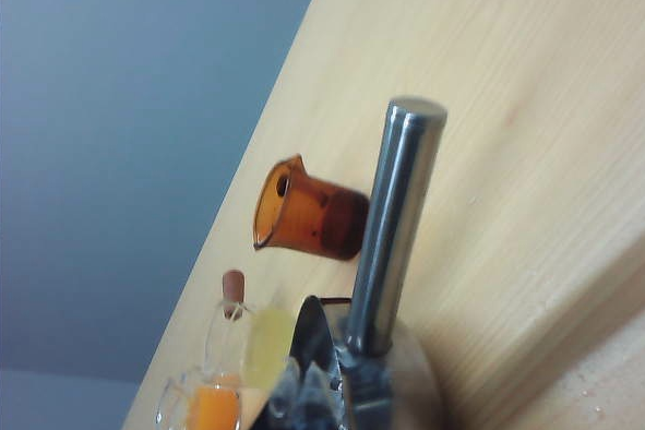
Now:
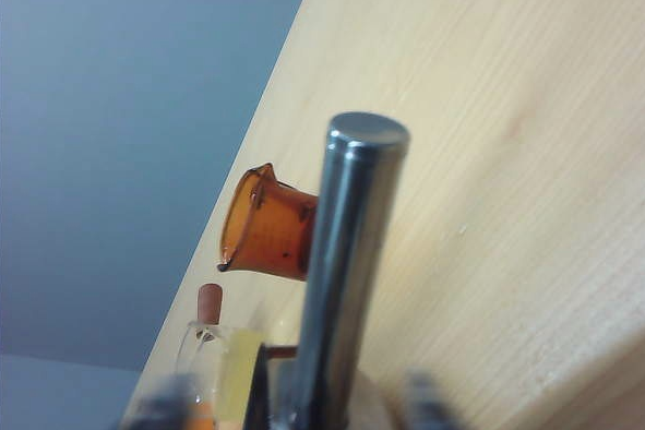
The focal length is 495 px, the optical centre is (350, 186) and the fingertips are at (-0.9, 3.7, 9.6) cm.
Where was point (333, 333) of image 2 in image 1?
[389, 262]
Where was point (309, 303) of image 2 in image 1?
[368, 242]
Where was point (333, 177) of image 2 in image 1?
[392, 142]
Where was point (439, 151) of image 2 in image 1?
[448, 139]
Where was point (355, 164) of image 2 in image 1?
[409, 131]
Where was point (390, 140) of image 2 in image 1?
[435, 113]
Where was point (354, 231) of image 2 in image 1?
[407, 182]
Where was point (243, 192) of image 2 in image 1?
[272, 182]
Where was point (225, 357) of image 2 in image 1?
[251, 333]
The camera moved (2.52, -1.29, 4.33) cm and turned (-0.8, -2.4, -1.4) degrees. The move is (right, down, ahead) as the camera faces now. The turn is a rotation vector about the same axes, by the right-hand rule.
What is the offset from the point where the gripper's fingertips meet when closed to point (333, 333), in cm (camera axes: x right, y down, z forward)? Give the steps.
In image 1: (389, 262)
Lens distortion: small
With the camera's turn undone = (389, 262) rotated by (0.8, 2.4, 1.4) degrees = (408, 256)
Parallax in y = 256 - 333 = -77 px
Pixels from centre = 256 - 186 = 70 px
Depth = (focal length · move down - pixels from centre · move ahead) / parallax = (495 · (-1.29) - 70 · 4.33) / (-77) = (-638.55 - 303.1) / (-77) = -941.65 / (-77) = 12.2 cm
Right of the camera = (x - centre x) · depth / focal length = (333 - 350) · 12.2 / 495 = -0.4 cm
Down from the camera = (y - centre y) · depth / focal length = (333 - 186) · 12.2 / 495 = 3.6 cm
Offset = (right, down, depth) - fingertips = (-0.4, 3.6, 12.2) - (-0.9, 3.7, 9.6) = (0.5, -0.1, 2.6) cm
Would the fingertips close on that exact spot? no
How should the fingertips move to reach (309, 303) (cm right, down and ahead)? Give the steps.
In image 1: (368, 242)
Lens distortion: small
With the camera's turn undone = (368, 242) rotated by (0.8, 2.4, 1.4) degrees = (387, 236)
Parallax in x = 387 - 309 = 78 px
Pixels from centre = 387 - 350 = 37 px
Depth = (focal length · move right - pixels from centre · move ahead) / parallax = (495 · 2.52 - 37 · 4.33) / 78 = (1247.4 - 160.21) / 78 = 1087.19 / 78 = 13.9 cm
Right of the camera = (x - centre x) · depth / focal length = (309 - 350) · 13.9 / 495 = -1.2 cm
Down from the camera = (y - centre y) · depth / focal length = (303 - 186) · 13.9 / 495 = 3.3 cm
Offset = (right, down, depth) - fingertips = (-1.2, 3.3, 13.9) - (-0.9, 3.7, 9.6) = (-0.3, -0.4, 4.3) cm
Would the fingertips close on that exact spot? no
